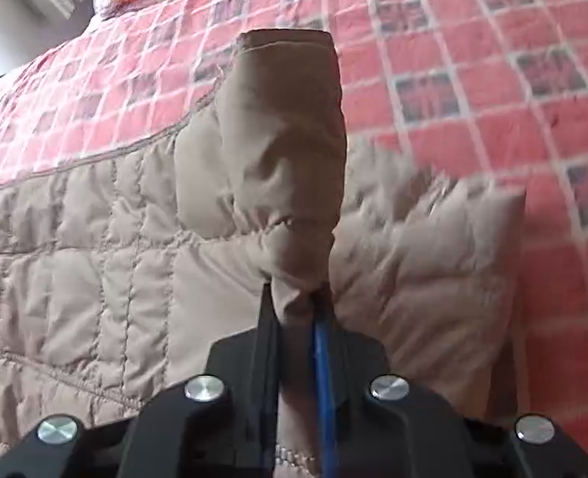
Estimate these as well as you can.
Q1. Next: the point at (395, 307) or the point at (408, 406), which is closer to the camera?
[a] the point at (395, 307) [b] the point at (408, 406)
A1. [b]

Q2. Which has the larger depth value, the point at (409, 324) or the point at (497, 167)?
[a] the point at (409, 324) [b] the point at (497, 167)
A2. [b]

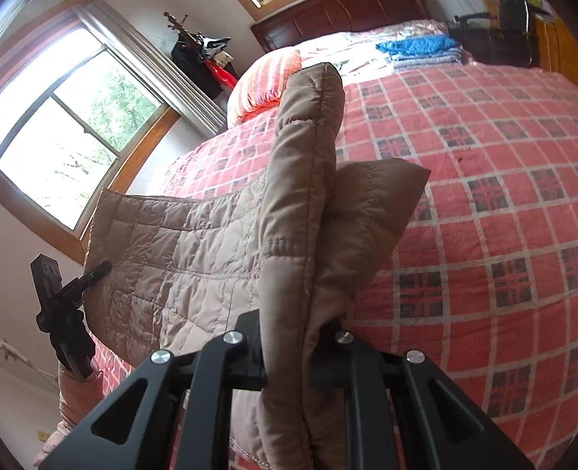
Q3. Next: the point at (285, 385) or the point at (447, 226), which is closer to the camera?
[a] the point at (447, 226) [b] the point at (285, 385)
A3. [b]

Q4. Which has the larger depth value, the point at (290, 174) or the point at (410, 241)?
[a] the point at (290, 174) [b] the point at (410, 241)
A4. [b]

